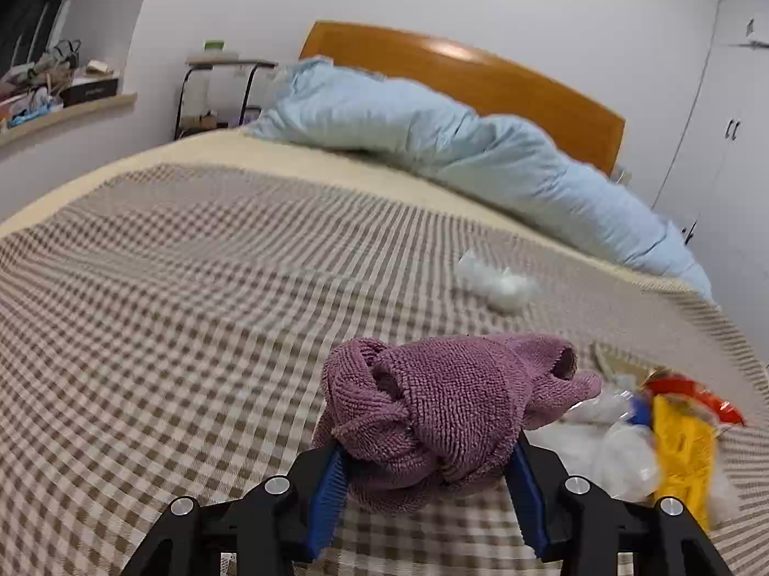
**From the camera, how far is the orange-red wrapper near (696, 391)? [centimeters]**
23.8 centimeters

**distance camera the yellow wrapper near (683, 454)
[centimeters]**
20.4 centimeters

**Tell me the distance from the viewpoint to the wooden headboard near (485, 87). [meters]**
1.315 meters

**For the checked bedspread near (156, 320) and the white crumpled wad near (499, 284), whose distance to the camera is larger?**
the white crumpled wad

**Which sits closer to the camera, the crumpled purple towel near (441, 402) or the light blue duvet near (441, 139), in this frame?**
the crumpled purple towel

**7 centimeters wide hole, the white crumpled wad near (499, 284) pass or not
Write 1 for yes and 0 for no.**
1

